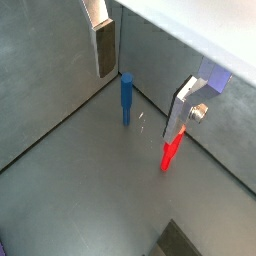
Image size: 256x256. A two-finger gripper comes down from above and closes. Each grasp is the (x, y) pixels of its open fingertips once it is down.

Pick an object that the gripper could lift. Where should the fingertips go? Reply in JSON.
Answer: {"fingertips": [[115, 93], [137, 94]]}

